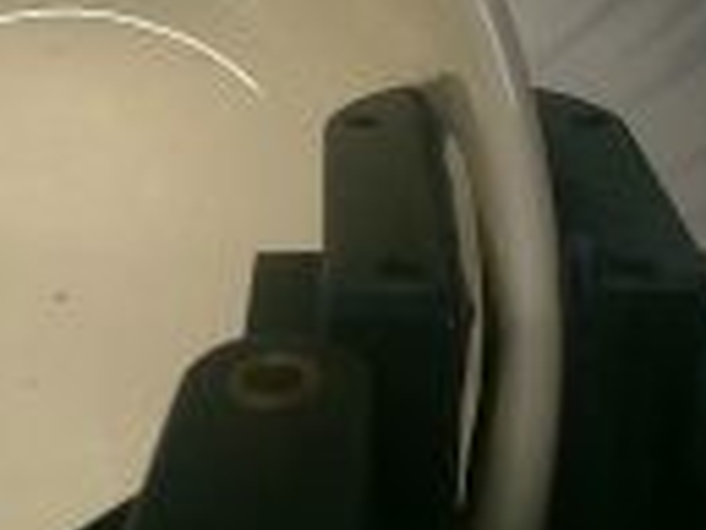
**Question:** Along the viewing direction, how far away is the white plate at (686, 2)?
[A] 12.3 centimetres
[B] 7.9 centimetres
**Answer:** [A] 12.3 centimetres

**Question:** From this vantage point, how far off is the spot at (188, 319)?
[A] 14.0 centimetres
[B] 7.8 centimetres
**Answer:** [A] 14.0 centimetres

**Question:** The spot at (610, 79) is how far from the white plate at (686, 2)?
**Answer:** 1.4 centimetres.

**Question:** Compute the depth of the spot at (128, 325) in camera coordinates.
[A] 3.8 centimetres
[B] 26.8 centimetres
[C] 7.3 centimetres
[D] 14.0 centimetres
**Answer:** [D] 14.0 centimetres

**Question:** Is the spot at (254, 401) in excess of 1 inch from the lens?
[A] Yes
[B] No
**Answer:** [A] Yes

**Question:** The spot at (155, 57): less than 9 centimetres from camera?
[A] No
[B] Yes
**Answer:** [A] No

